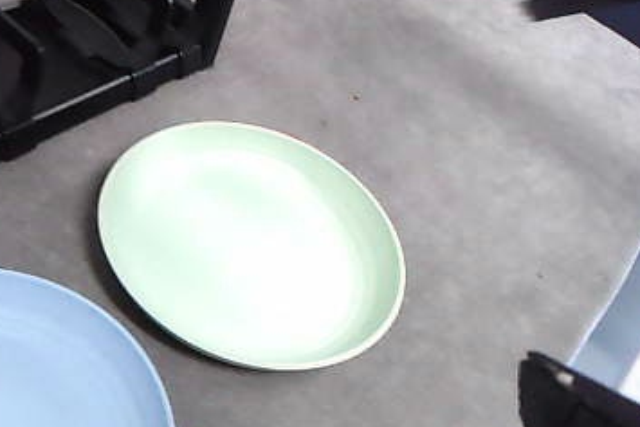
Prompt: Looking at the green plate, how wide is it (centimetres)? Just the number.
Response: 20.3

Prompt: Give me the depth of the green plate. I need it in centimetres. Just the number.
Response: 53.8

